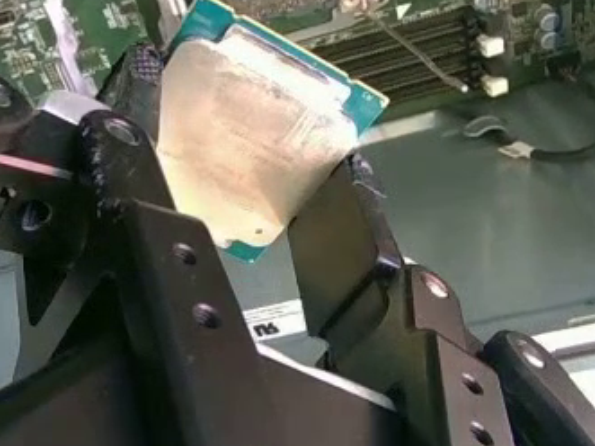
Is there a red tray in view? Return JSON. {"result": false}
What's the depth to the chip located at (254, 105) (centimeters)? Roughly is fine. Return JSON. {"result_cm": 14}
